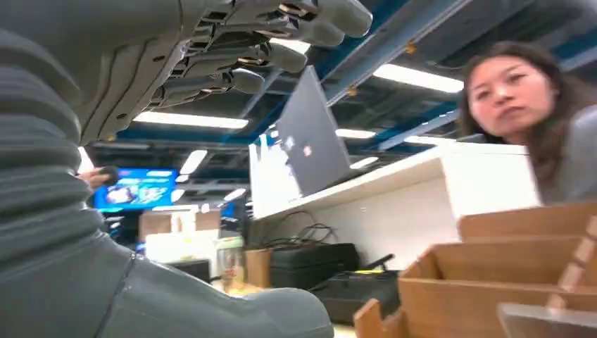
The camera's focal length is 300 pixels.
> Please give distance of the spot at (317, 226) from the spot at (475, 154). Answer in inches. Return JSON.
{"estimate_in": 21.4}
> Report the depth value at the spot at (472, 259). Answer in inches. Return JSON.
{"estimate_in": 8.5}
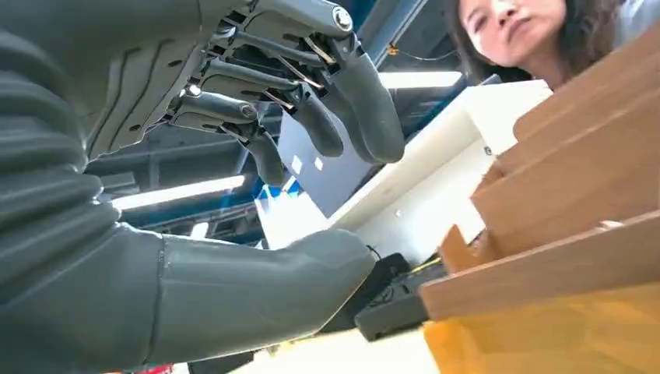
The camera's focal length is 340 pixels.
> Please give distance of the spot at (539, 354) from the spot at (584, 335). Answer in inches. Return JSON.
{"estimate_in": 0.7}
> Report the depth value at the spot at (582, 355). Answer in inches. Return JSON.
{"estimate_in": 3.8}
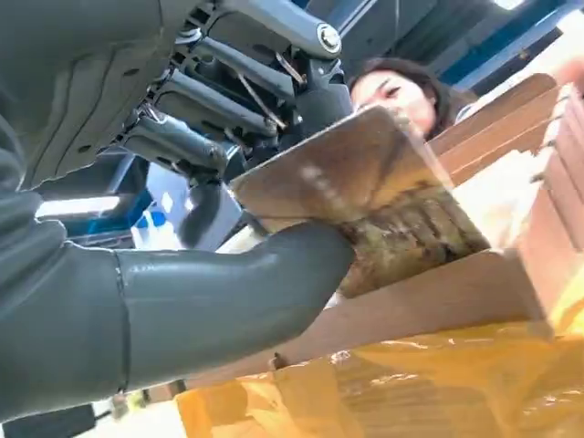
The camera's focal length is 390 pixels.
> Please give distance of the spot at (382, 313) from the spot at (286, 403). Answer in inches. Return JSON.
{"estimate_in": 2.3}
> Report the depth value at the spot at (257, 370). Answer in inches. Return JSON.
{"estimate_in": 6.0}
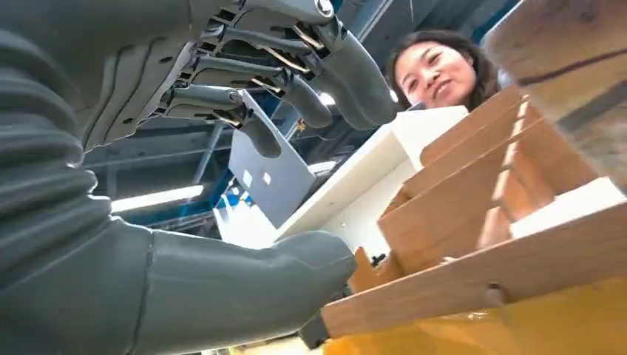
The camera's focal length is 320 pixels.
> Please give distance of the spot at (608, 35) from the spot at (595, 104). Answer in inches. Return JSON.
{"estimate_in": 0.5}
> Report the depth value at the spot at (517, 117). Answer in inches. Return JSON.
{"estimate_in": 6.8}
